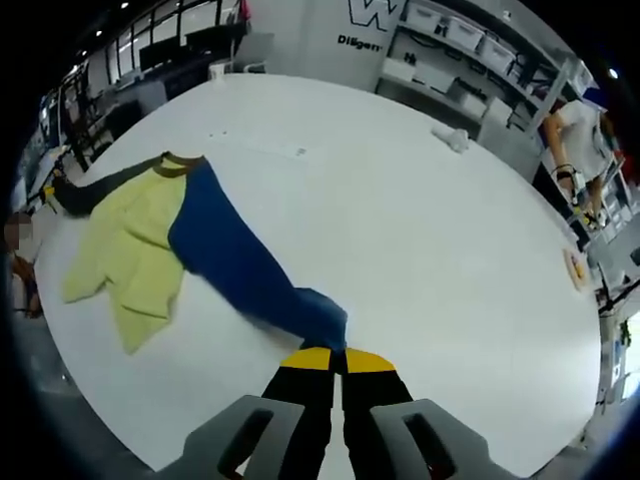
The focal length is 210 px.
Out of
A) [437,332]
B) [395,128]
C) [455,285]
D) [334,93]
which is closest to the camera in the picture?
[437,332]

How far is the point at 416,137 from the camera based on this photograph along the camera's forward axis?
523mm

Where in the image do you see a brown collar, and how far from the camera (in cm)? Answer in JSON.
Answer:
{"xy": [179, 165], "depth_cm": 33.0}

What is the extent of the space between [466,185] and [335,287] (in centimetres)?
44.3

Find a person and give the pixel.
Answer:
[573, 124]

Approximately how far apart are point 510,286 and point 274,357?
440 mm

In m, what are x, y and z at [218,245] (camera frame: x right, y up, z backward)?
(-0.131, -0.005, -0.251)

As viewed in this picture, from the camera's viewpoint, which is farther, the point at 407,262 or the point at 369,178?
the point at 369,178

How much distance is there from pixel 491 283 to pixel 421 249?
0.166 metres

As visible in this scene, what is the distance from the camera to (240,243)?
0.842 feet

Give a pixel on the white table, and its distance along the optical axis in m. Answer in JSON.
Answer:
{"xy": [419, 219], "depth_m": 0.336}

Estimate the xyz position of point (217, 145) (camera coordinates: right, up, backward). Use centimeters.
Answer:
(-21.9, 20.2, -38.3)

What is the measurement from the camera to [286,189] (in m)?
0.331

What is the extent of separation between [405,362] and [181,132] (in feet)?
2.171

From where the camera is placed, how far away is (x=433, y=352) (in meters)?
0.217

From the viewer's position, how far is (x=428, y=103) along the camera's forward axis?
1.727 metres

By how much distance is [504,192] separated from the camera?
1.578 ft

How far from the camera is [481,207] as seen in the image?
39.9 cm

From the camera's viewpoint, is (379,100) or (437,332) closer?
(437,332)

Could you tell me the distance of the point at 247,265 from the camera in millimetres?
237

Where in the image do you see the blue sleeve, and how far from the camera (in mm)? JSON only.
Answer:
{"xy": [238, 268], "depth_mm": 236}

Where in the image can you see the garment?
[129, 249]
